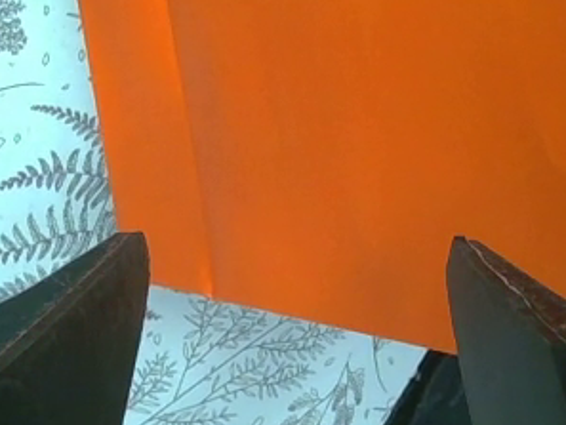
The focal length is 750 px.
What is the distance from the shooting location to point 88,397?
0.114 m

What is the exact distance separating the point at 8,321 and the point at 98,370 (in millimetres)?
23

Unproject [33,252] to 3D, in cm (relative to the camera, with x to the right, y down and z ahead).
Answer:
(-11.3, 1.8, 34.3)

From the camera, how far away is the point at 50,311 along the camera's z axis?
0.103 meters

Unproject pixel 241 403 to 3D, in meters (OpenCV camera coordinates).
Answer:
(-0.021, 0.094, 0.380)

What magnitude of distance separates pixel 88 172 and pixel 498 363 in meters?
0.263

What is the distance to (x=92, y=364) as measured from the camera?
0.381ft

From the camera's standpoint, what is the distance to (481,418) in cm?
12.5

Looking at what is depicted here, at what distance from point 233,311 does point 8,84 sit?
14.9 centimetres

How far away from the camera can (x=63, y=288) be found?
113mm

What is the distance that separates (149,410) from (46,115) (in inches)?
5.85

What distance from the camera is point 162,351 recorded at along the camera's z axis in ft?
1.199

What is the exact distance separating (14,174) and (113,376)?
0.230 metres

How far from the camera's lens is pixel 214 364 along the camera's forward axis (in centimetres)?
37.3

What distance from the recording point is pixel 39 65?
1.084ft

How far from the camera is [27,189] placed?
338 millimetres

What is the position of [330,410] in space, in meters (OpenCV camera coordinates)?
(0.025, 0.102, 0.393)
